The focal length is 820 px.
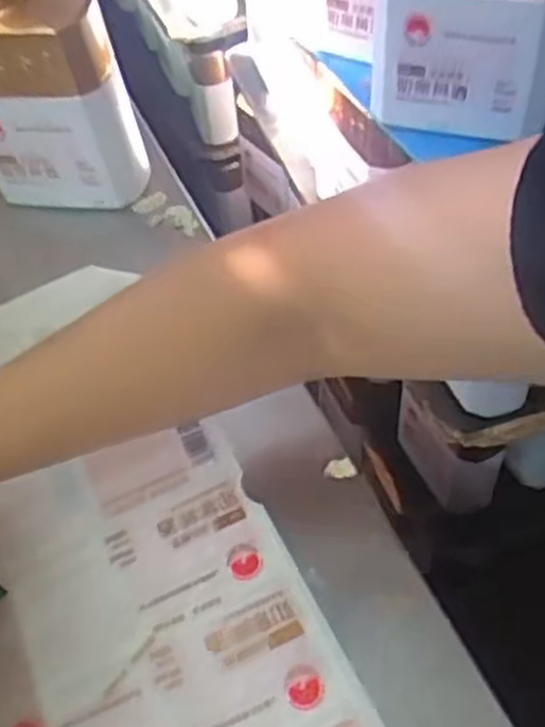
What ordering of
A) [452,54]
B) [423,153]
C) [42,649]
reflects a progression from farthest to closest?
[423,153] → [452,54] → [42,649]

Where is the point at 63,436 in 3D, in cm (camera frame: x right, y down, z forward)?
(-9.4, 3.3, 36.3)

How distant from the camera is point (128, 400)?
36.0 cm

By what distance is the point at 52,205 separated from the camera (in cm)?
59.0

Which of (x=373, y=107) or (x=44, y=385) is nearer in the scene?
(x=44, y=385)

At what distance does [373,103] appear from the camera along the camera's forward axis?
547mm

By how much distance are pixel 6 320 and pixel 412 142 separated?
29.1 cm

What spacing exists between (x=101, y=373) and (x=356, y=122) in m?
0.38

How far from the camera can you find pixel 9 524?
0.42 metres

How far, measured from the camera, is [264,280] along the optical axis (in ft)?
1.11

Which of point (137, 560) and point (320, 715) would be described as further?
point (137, 560)

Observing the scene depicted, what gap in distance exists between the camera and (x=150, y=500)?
0.43m

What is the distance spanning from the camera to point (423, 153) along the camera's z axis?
56.3cm

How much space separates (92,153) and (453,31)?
0.772 ft

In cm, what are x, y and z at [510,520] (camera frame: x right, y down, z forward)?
(22.1, 14.8, 76.7)

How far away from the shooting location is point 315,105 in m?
0.74

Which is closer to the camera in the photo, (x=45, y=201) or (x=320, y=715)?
(x=320, y=715)

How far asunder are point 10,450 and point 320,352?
0.14 metres

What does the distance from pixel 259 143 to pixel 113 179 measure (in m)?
0.47

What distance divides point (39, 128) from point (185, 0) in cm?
58.4

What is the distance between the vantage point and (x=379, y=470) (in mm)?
858

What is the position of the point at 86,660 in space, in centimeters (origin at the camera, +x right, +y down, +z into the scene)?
(-8.9, 14.2, 38.2)

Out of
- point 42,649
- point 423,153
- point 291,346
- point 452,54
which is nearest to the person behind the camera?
point 291,346
